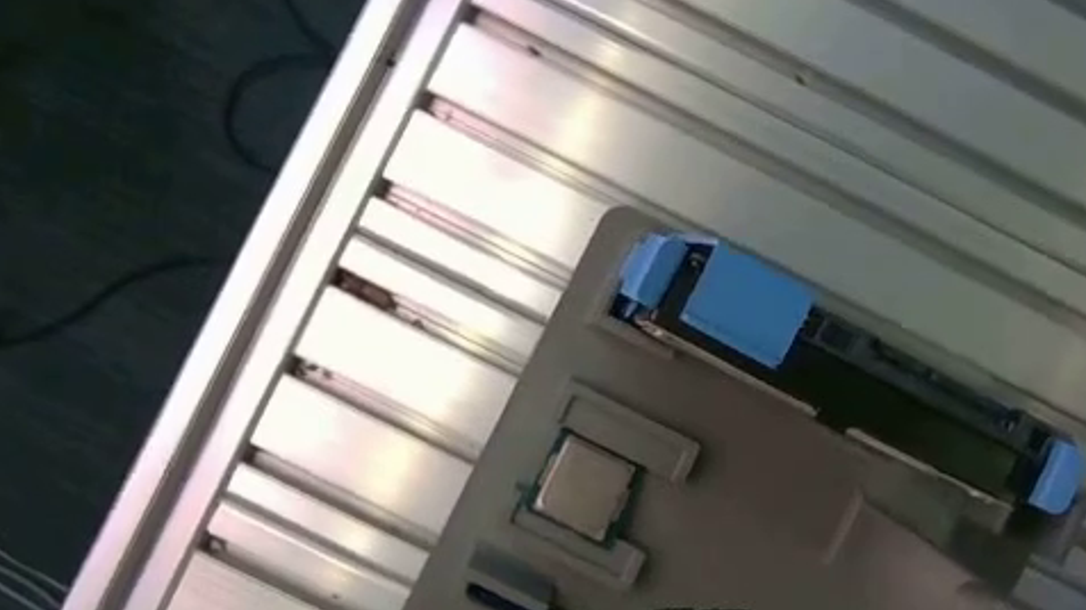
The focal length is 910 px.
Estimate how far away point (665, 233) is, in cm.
36.2
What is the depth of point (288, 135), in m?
1.196
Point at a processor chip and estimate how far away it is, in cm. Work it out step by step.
Location: (583, 481)
Edge pixels: (544, 468), (623, 509)
Size in pixels = sqrt((623 - 544)^2 + (509 - 468)^2) = 89 px
Actual size: about 3.4 cm
Distance = focal length * actual size / size in pixels = 910 * 3.4 / 89 = 34.8 cm
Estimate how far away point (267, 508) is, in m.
0.364
